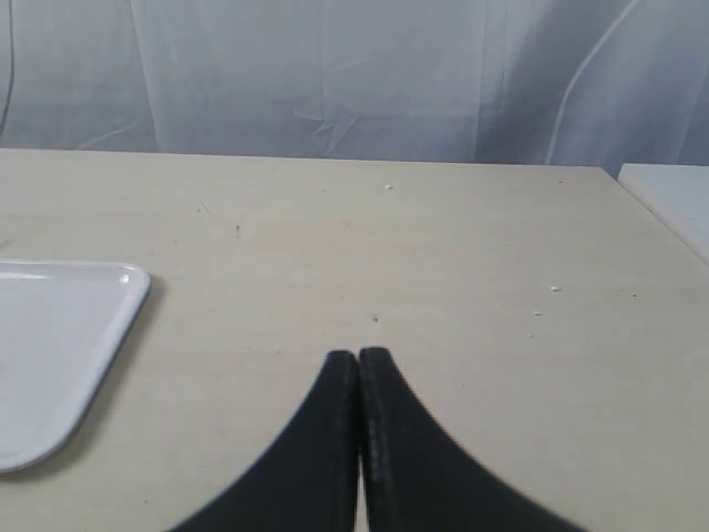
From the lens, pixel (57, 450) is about 30.7 centimetres away.
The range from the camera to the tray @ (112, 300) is 41.8 centimetres.
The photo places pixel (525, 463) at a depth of 31.5 centimetres.
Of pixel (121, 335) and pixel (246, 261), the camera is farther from pixel (246, 261).
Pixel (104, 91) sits 78.1 centimetres from the camera.
